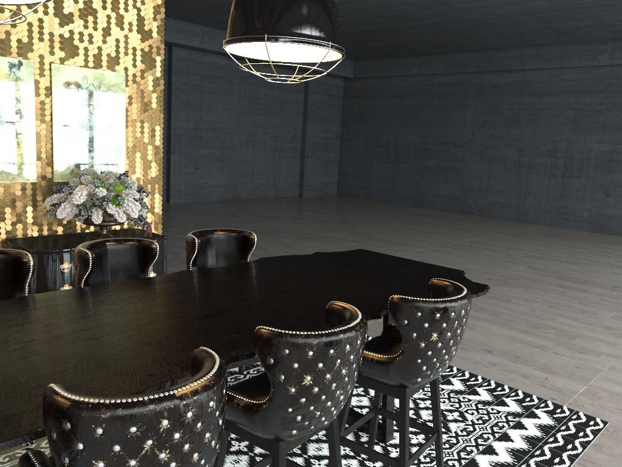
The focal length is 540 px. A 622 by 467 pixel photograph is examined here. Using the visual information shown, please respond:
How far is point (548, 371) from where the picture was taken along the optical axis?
4.40 metres

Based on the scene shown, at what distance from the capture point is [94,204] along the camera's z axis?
4846 millimetres

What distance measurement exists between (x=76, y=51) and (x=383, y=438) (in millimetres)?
4333

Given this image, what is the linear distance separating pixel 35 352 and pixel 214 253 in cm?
182

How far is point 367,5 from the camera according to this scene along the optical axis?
10.2 metres

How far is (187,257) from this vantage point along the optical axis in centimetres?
351

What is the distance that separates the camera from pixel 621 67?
12.1m

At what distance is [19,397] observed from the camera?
1.64m

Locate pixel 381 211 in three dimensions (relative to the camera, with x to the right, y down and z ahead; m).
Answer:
(1.89, -0.43, 14.38)

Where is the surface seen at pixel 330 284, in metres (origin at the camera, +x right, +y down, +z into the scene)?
(0.11, 0.33, 3.14)

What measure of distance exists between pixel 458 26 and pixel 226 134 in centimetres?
659

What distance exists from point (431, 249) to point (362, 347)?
25.3 ft

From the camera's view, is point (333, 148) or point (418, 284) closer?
point (418, 284)

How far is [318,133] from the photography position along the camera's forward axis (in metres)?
17.1

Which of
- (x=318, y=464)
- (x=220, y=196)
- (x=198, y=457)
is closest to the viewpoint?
(x=198, y=457)

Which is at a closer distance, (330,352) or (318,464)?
(330,352)

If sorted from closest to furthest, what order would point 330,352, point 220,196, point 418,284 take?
point 330,352, point 418,284, point 220,196

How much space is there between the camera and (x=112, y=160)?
5425mm

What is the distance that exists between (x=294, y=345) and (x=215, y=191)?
13.1 metres

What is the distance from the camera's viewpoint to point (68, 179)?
16.1 feet

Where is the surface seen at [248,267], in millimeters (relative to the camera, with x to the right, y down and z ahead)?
(-399, 251, 3456)

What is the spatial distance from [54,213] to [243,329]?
10.3ft

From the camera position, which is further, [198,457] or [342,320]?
[342,320]
